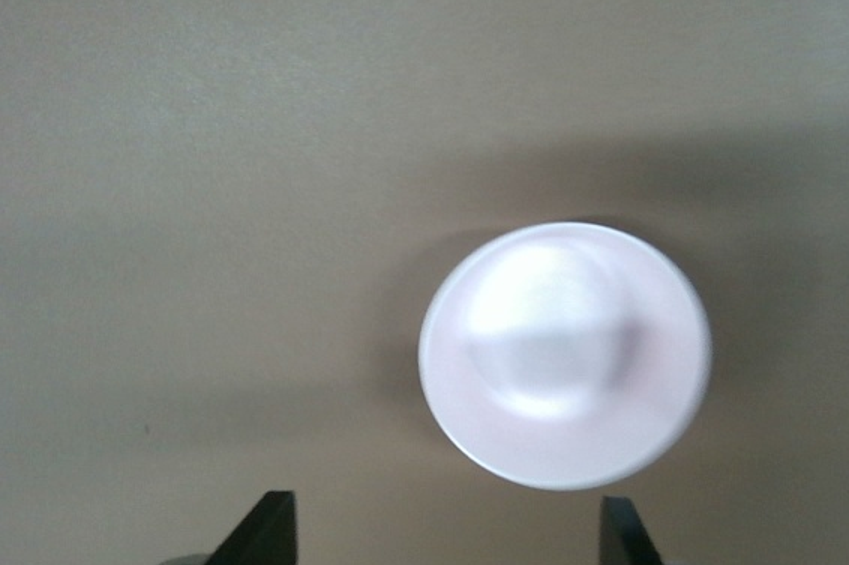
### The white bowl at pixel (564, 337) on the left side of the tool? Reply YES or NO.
NO

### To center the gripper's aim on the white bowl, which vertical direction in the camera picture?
up

